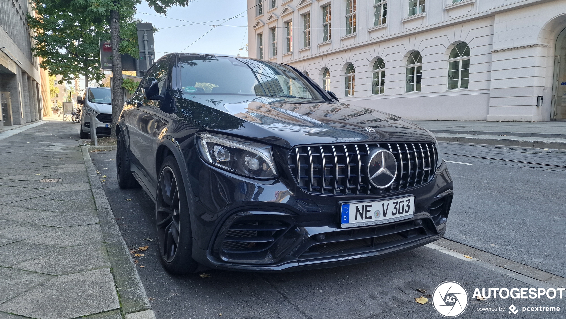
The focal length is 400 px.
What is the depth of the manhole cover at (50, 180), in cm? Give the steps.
Opposite edges: (40, 180), (62, 179)
Physical size ≈ 30.5 cm
Size in pixels = √((62 - 40)² + (180 - 179)²) = 22 px
Distance = focal length × physical size / size in pixels = 400 × 30.5 / 22 = 554.5 cm
